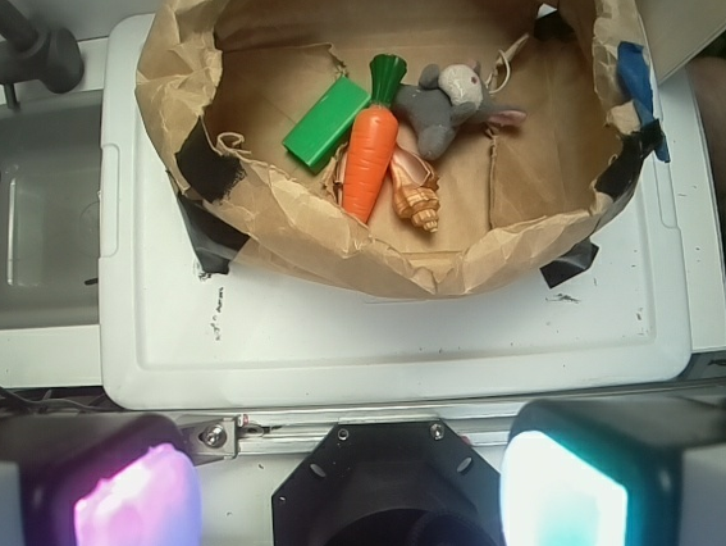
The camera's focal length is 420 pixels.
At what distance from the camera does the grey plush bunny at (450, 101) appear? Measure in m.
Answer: 0.27 m
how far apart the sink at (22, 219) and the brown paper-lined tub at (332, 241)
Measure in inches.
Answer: 13 in
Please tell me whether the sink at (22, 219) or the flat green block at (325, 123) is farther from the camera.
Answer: the sink
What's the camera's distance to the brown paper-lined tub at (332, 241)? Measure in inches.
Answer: 7 in
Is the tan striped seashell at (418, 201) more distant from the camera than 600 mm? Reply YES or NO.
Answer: NO
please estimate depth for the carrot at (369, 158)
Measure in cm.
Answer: 26 cm
